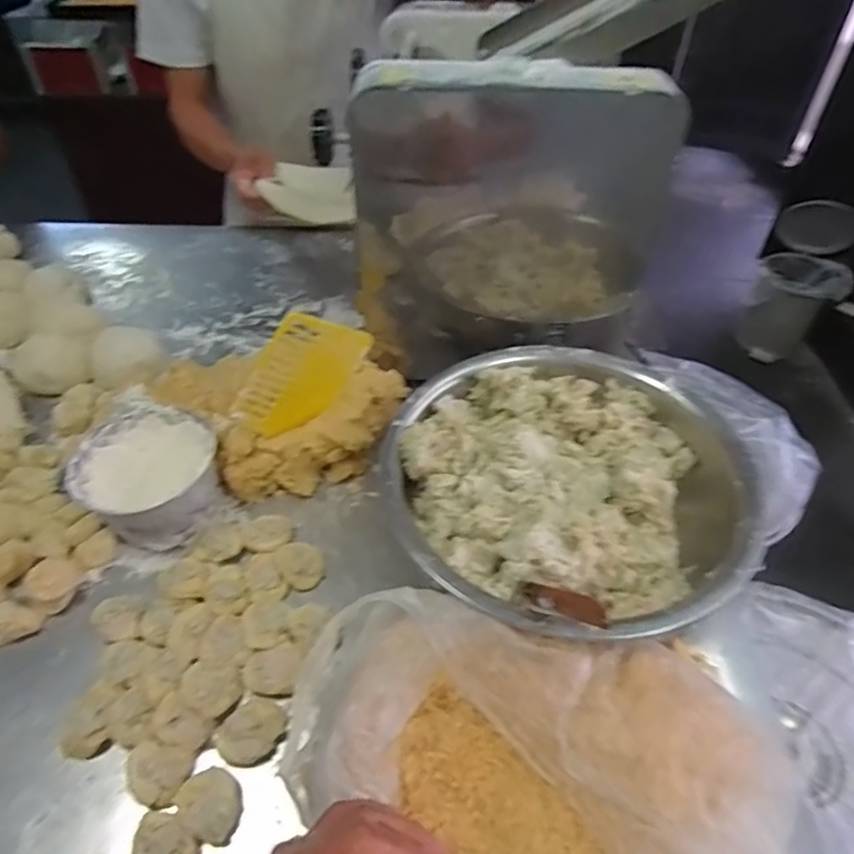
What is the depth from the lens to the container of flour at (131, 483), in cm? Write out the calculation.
Edge pixels: (200, 419), (109, 528)
Actual span across the line of sight ≈ 17.0 cm
Apparent span = √((200 − 109)² + (528 − 419)²) = 142 px
Focal length ≈ 590 px
Depth = focal length × actual span / apparent span = 590 × 17.0 / 142 = 70.6 cm
